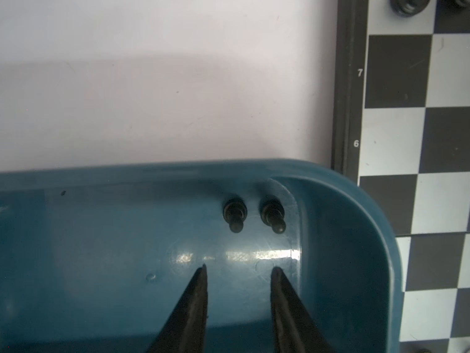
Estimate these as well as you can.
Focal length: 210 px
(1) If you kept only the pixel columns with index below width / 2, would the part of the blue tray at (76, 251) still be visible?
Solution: yes
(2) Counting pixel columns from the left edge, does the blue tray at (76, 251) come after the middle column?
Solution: no
